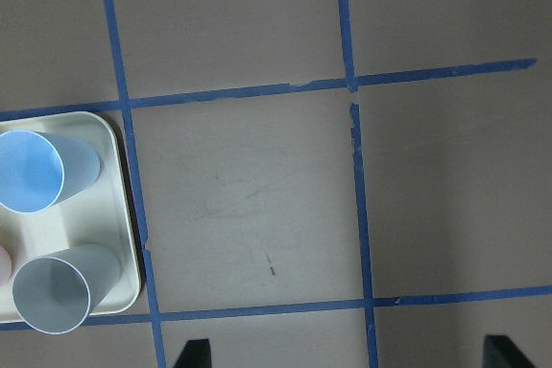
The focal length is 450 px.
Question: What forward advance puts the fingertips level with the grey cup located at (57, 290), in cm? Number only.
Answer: 30.0

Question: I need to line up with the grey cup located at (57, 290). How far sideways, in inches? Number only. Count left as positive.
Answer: +11.1

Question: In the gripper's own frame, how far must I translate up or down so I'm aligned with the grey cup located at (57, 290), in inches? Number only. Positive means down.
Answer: +3.4

